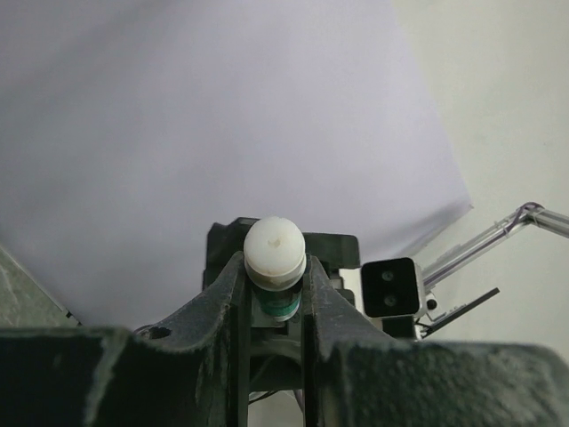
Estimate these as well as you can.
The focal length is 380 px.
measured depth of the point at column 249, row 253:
10.9 centimeters
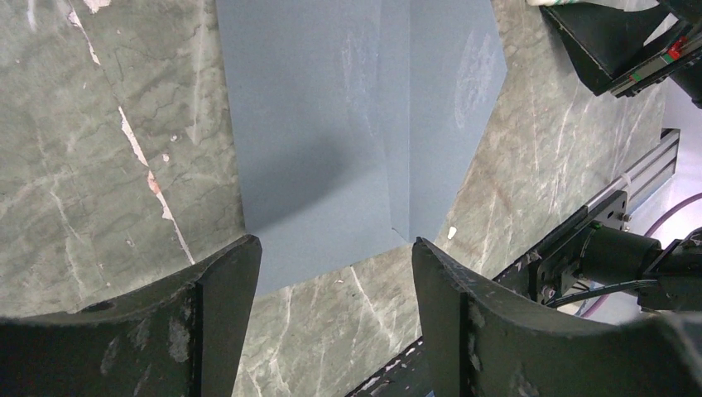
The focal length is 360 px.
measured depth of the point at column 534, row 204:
33.6 centimeters
